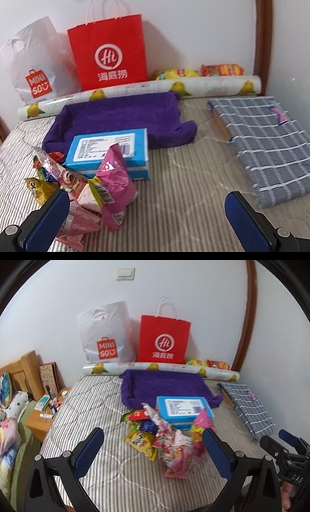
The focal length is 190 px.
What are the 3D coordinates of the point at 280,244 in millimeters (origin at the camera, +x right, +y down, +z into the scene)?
(55, 50, 54)

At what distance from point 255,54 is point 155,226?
75.2 centimetres

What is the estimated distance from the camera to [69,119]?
51.8 cm

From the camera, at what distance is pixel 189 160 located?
37.6 cm

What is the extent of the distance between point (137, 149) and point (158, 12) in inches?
20.30

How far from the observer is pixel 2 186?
33.0 cm

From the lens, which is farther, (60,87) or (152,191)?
(60,87)

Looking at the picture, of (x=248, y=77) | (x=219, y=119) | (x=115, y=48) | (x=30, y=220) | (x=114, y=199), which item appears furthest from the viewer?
(x=248, y=77)

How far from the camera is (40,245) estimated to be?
6.3 centimetres

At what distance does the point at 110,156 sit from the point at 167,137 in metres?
0.15

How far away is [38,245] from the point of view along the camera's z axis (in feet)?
0.20

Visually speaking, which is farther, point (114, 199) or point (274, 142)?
point (274, 142)

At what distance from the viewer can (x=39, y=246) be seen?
0.06 meters

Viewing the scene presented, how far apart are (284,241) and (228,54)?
2.460 feet

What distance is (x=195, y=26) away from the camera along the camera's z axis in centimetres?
61.1

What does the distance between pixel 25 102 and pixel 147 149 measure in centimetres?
54.2

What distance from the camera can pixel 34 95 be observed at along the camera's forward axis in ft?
1.80

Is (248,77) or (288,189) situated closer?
(288,189)

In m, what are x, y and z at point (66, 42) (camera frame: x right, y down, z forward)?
(-0.317, -0.311, 0.577)

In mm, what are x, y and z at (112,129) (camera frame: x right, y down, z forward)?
(-109, 10, 476)

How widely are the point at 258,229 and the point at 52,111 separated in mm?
638

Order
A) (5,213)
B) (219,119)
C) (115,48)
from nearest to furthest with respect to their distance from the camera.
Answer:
(5,213), (219,119), (115,48)

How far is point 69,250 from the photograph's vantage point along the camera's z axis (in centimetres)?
22.3
